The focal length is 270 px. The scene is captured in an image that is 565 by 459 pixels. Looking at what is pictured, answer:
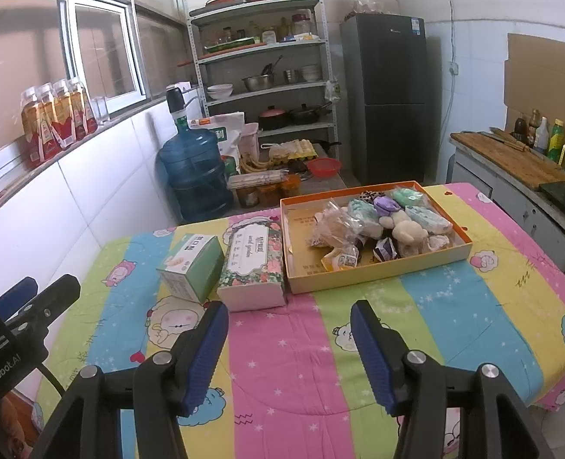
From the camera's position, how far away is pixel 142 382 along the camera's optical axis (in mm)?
62

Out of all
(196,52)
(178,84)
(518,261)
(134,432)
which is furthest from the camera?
(196,52)

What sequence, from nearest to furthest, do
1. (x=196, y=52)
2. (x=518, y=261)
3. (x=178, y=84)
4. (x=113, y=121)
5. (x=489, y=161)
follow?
(x=518, y=261) → (x=113, y=121) → (x=489, y=161) → (x=178, y=84) → (x=196, y=52)

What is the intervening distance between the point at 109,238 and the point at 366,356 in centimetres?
76.1

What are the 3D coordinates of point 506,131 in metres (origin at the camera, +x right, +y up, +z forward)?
(1.353, 0.610, 1.098)

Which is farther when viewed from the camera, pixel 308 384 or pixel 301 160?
pixel 301 160

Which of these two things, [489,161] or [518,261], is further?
[489,161]

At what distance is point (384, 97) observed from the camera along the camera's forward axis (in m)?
1.705

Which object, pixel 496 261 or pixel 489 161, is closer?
pixel 496 261

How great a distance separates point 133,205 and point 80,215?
0.923 feet

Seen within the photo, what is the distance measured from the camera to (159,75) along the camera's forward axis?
61.50 inches

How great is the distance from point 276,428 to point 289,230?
35.0 centimetres

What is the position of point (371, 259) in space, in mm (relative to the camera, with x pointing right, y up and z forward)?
(140, -47, 403)

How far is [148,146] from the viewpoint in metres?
0.954

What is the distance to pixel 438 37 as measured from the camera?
143.3 centimetres

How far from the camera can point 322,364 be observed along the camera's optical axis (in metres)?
0.278

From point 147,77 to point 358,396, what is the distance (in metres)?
1.473

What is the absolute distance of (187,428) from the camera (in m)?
0.228

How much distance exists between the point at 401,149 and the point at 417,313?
1.990 metres

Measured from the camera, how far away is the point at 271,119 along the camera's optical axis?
2.010 meters

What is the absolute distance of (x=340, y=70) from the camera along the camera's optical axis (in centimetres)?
198.4

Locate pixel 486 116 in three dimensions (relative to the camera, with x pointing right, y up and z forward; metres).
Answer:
(1.372, 0.776, 1.275)

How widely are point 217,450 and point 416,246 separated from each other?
39.0 centimetres
